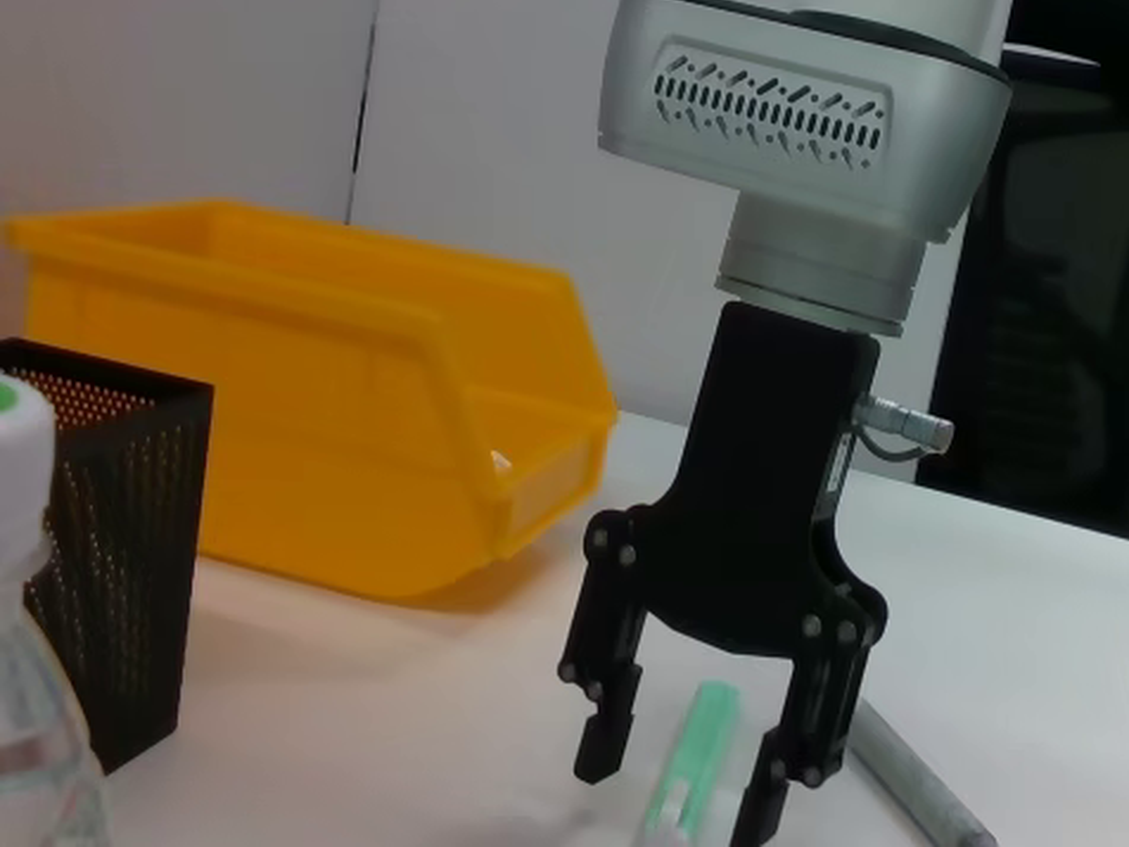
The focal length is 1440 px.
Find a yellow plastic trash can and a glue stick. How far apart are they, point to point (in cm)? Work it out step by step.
Yellow plastic trash can: at (333, 395), depth ≈ 54.3 cm
Glue stick: at (686, 769), depth ≈ 45.2 cm
Offset across the image ≈ 17.5 cm
Depth offset = 54.3 − 45.2 = 9.1 cm
Straight-line distance = √(offset across the image² + depth offset²) = √(17.5² + 9.1²) = 19.7 cm
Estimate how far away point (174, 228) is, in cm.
64.9
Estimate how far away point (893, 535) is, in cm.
75.5
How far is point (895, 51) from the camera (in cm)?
35.8
